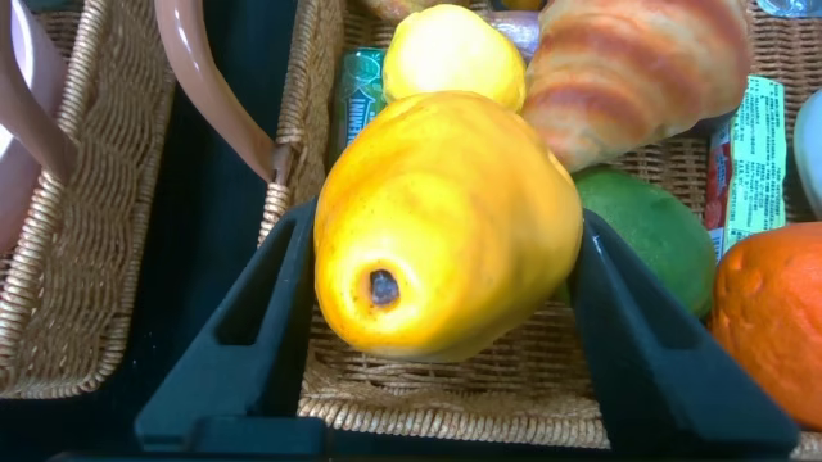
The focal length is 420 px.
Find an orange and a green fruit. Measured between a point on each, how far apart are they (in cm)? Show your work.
Orange: pixel (771, 320), depth ≈ 14.5 cm
Green fruit: pixel (649, 238), depth ≈ 15.6 cm
Gap across the image ≈ 4.7 cm
Depth gap = 15.6 − 14.5 = 1.1 cm
Distance = √(gap across the image² + depth gap²) = √(4.7² + 1.1²) = 4.8 cm
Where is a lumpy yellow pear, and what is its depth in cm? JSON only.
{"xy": [442, 225], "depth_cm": 8.1}
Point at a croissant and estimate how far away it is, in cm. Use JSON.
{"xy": [637, 64], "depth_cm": 14.9}
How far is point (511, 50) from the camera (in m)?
0.181
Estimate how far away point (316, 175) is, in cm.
19.7
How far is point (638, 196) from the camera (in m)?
0.160
